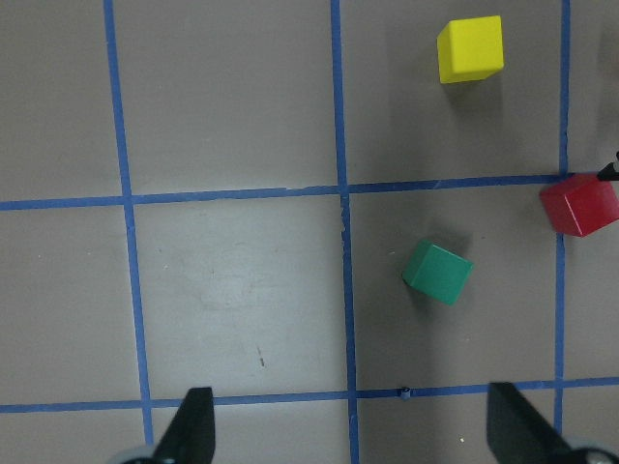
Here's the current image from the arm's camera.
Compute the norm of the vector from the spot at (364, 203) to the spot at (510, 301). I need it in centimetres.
20.0 centimetres
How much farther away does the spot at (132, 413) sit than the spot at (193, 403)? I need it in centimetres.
39.0 centimetres
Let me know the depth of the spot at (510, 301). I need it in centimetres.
50.8 centimetres
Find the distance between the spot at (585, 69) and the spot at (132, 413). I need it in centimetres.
63.4 centimetres
